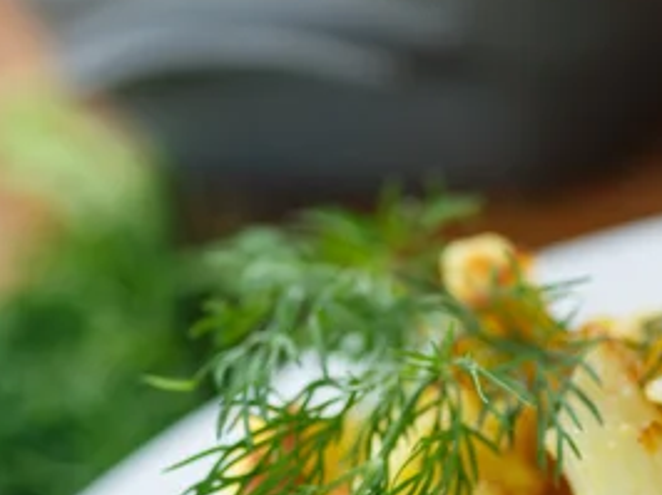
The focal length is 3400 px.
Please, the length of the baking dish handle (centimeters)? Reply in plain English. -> close to 7.2cm
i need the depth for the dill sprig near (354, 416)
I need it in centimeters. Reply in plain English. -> It's about 48.8cm away.
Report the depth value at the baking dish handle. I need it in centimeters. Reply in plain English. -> It's 72.7cm away.
